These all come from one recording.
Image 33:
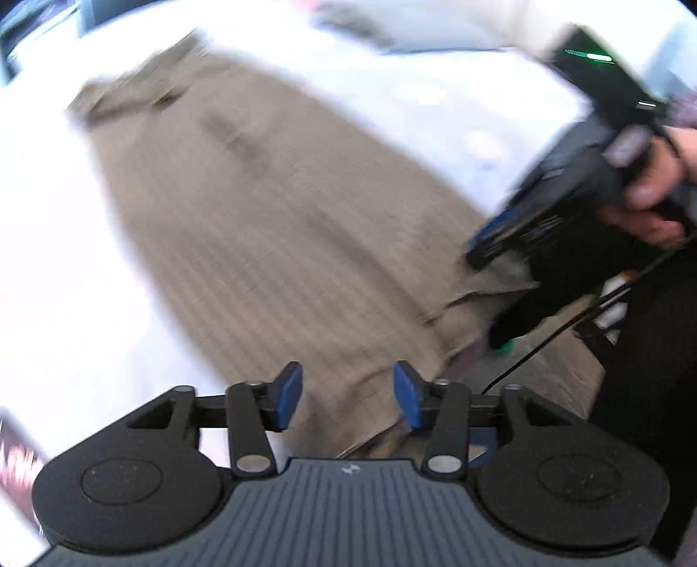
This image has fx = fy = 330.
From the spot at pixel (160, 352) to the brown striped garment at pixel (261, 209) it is 14 cm.
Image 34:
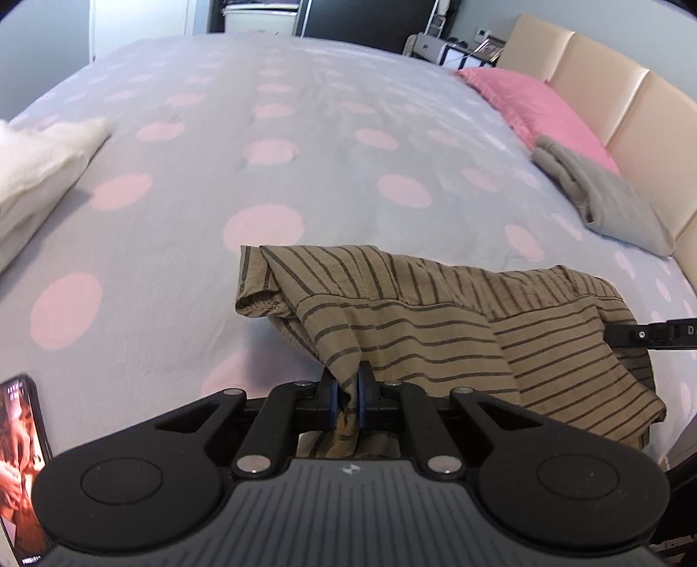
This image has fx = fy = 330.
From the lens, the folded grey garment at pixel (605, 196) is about 50 cm away.
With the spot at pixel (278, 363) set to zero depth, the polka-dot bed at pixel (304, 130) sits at 22 cm.
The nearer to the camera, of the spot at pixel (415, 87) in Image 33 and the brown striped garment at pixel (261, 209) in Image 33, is the brown striped garment at pixel (261, 209) in Image 33.
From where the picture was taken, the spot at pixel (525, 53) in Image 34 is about 115 cm away.
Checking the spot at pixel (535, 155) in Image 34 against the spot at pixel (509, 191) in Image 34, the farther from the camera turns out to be the spot at pixel (535, 155) in Image 34.
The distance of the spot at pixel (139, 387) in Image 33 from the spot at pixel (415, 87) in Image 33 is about 53 cm.
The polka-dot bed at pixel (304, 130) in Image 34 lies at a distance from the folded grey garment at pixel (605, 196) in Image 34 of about 60 cm.
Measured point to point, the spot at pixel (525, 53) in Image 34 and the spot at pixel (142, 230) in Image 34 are 181 cm apart.
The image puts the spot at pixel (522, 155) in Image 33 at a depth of 39 cm.
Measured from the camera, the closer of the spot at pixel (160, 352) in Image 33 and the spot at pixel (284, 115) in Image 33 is the spot at pixel (160, 352) in Image 33.
